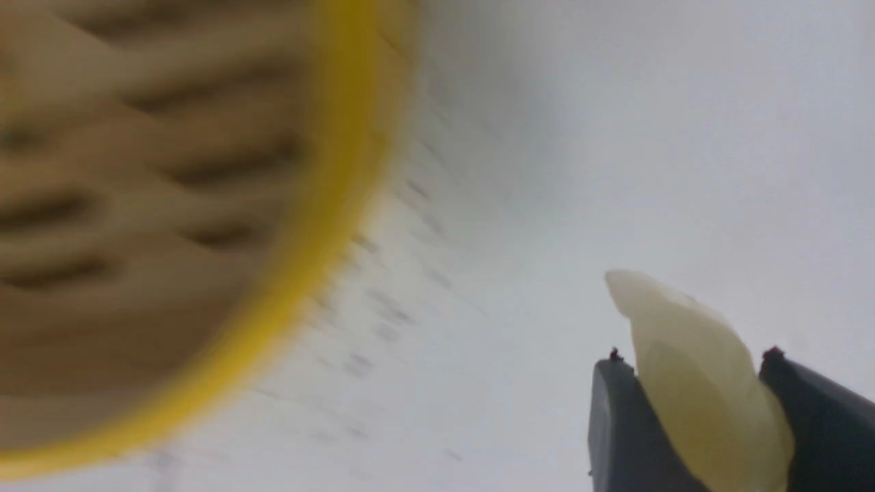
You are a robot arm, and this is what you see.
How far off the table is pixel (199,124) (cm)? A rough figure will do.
3 cm
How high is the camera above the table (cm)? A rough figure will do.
17 cm
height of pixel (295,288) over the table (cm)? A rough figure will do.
6 cm
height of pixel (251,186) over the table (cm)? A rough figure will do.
3 cm
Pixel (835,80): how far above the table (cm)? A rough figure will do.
0 cm
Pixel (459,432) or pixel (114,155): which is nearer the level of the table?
Pixel (459,432)
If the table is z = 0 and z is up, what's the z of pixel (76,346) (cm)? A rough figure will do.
4 cm
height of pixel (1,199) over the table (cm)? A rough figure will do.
3 cm
